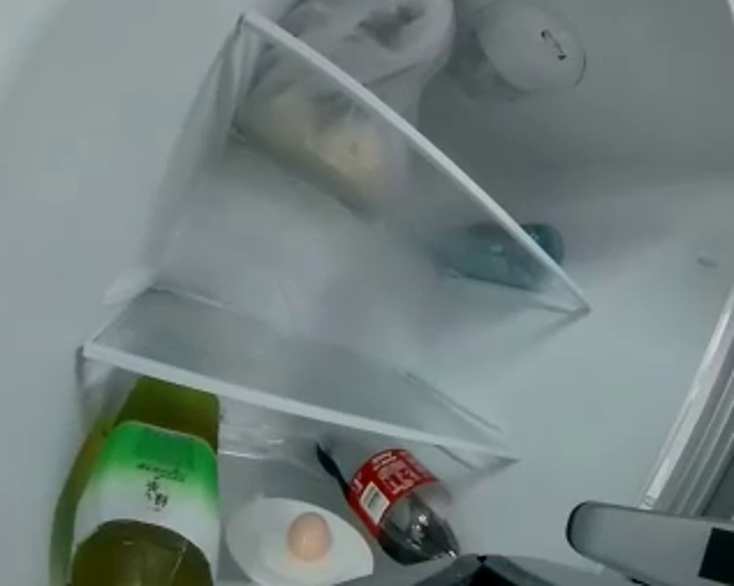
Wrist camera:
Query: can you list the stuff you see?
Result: there's a big bottle of green-yellow liquid, a red-labelled bottle, an egg on a white dish, a plastic bag and some clear shelves.
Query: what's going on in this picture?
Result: it's a tilted view inside a fridge with a few drinks and some food on its shelves.
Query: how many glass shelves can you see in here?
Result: two
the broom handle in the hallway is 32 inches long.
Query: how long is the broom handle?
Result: 32 inches
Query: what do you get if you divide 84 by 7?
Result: 84 divided by 7 is 12.
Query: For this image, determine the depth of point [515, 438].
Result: 36.4 centimeters.
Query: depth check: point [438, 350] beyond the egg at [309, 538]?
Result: Yes
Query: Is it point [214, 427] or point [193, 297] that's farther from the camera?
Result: Point [193, 297] is the more distant one.
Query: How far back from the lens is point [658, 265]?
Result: The depth is 29.4 centimeters.
